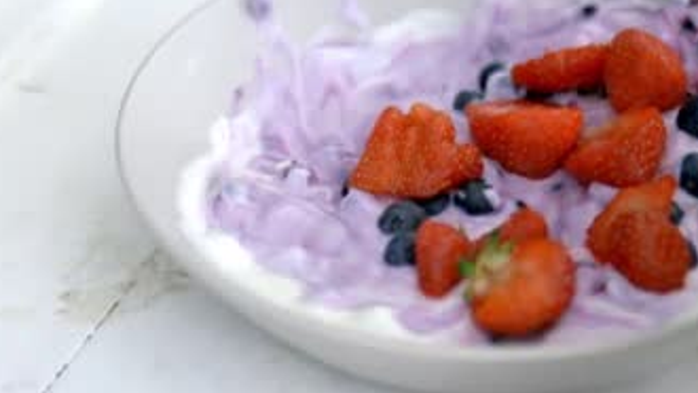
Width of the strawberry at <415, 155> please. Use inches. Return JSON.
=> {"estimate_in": 1.3}
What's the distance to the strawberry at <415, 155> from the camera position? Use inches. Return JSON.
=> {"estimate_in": 24.8}
